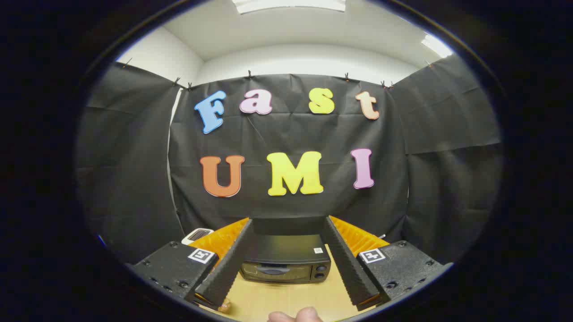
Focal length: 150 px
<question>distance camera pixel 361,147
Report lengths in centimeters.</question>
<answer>Roughly 98.9 cm.</answer>
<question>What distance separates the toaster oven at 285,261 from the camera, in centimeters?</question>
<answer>Looks like 39.8 cm.</answer>
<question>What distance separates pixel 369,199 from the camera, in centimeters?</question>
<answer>That's 93.7 cm.</answer>
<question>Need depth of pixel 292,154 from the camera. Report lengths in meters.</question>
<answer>About 0.971 m from the camera.</answer>
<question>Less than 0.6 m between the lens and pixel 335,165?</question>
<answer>no</answer>
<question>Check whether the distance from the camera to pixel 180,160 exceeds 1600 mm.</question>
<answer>no</answer>
